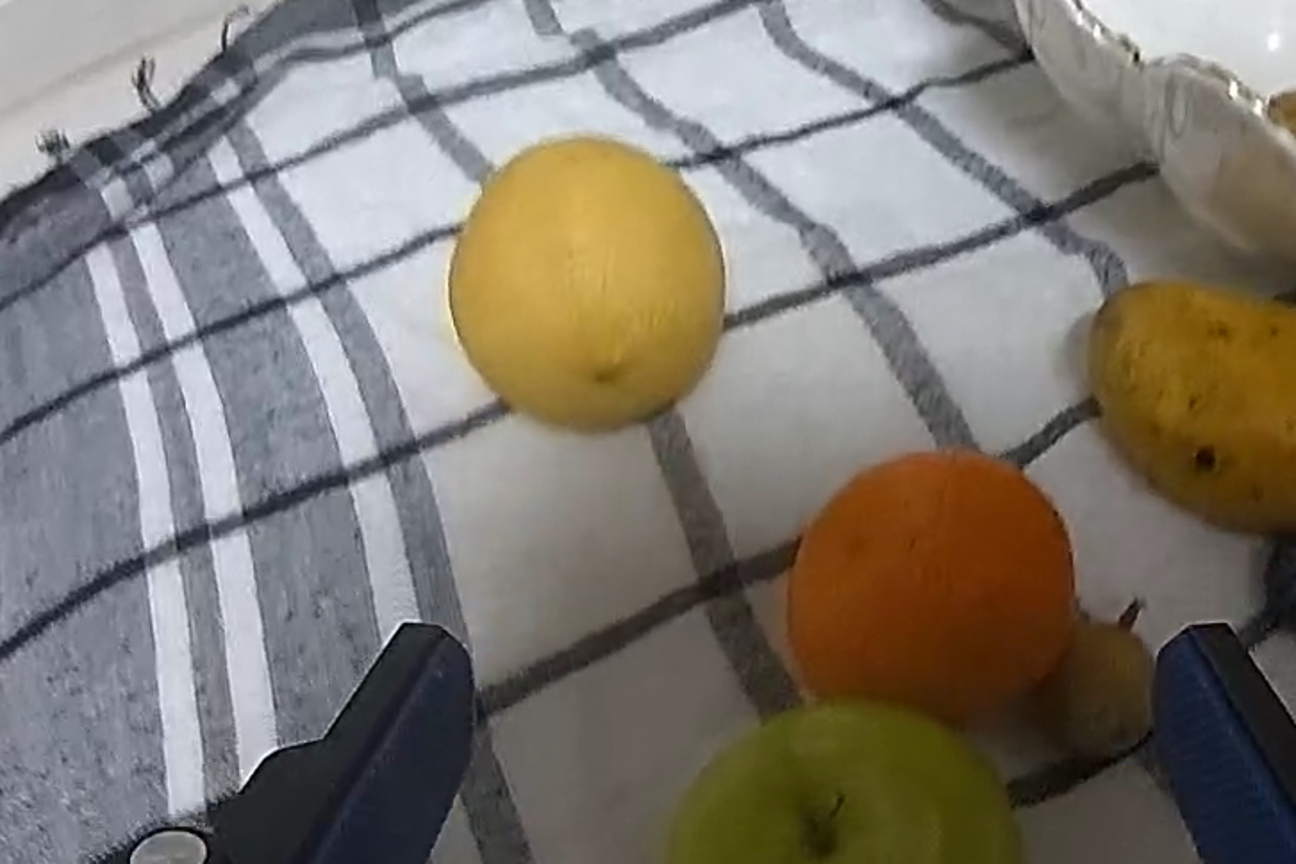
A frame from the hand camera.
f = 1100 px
Q: If fog creeps into the image from the top edge, which of the yellow round fruit located at (591, 270) or the green apple is swallowed first?
A: the yellow round fruit
Q: Nudge the green apple a little leftward in the picture: are the yellow round fruit located at (591, 270) and the green apple then further apart or closer together?
A: closer together
Q: If I want a cropped picture showing the green apple without the yellow round fruit located at (591, 270), should I cut from the right or left side?
A: left
Q: A scan reads the image's pixels row by row starting from the top. Which does it reach first, the green apple or the yellow round fruit located at (591, 270)?
A: the yellow round fruit
